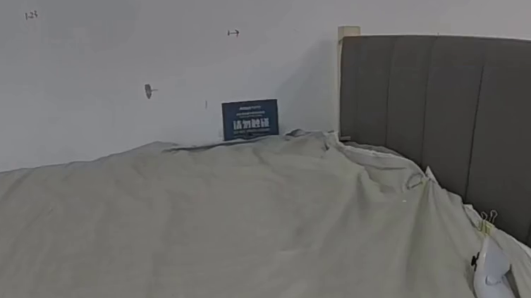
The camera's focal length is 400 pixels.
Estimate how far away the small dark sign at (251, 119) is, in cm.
128.7
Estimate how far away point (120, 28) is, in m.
1.093
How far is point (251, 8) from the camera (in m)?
1.123
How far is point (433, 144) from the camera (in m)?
0.685
